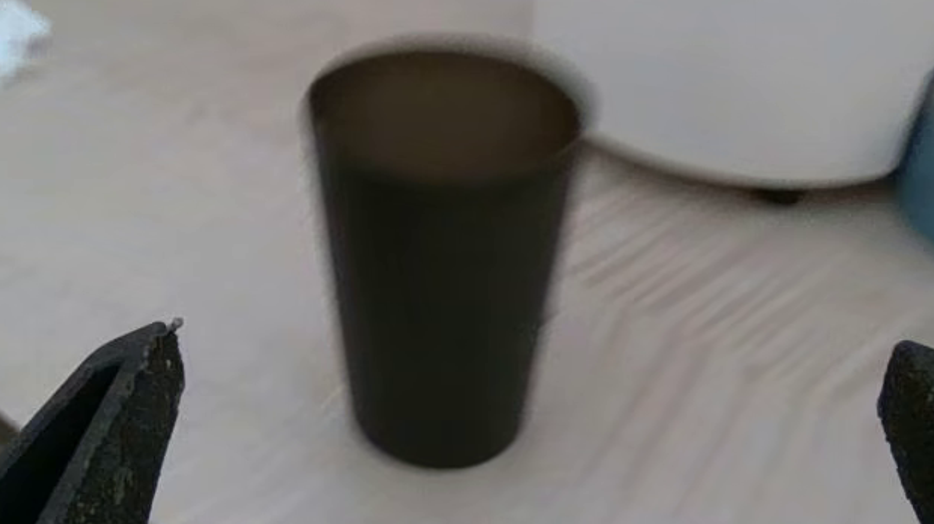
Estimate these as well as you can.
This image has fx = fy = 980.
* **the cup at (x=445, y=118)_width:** 6.6 centimeters
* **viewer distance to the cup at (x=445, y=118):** 28.6 centimeters
